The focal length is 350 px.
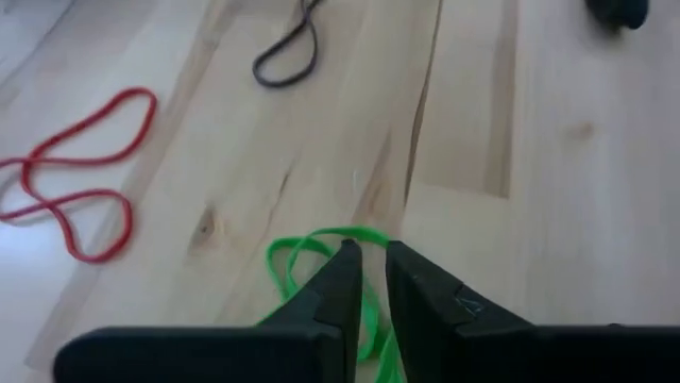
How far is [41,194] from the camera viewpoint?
160mm

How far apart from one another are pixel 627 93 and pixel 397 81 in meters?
0.116

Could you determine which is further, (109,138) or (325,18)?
(325,18)

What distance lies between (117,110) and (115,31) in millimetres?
62

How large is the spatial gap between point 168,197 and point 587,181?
0.189 m

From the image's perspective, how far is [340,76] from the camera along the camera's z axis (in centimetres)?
18.4

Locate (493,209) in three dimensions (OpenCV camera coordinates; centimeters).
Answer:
(6.5, 0.6, 14.9)

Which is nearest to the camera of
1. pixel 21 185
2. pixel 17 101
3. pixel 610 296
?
pixel 610 296

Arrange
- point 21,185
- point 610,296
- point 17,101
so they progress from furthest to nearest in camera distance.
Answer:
point 17,101
point 21,185
point 610,296

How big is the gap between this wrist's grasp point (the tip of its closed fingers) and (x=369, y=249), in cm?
3.4

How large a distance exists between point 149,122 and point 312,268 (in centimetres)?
11.5

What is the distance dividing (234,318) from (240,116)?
9.8 cm

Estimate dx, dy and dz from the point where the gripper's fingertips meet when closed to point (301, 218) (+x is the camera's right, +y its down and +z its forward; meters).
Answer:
(-0.028, -0.009, 0.041)

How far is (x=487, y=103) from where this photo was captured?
0.565 ft

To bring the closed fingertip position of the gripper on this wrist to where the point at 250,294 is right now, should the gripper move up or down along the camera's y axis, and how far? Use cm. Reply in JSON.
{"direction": "down", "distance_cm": 2.1}

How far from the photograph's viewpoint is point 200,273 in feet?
0.464

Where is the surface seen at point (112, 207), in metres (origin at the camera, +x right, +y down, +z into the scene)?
(-0.105, 0.006, 0.156)

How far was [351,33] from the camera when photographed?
0.197 metres

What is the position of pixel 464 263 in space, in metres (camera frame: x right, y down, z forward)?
(0.049, 0.028, 0.139)

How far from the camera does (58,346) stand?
132mm

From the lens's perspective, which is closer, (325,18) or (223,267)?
(223,267)

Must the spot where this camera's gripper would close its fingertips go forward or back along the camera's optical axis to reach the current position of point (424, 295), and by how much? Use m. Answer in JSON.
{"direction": "back", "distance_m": 0.039}

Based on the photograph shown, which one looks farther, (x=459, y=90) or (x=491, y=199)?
(x=459, y=90)

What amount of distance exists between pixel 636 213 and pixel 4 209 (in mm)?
282

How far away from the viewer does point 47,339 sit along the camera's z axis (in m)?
0.133

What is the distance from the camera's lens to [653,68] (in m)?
0.178

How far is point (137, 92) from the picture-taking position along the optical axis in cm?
18.4
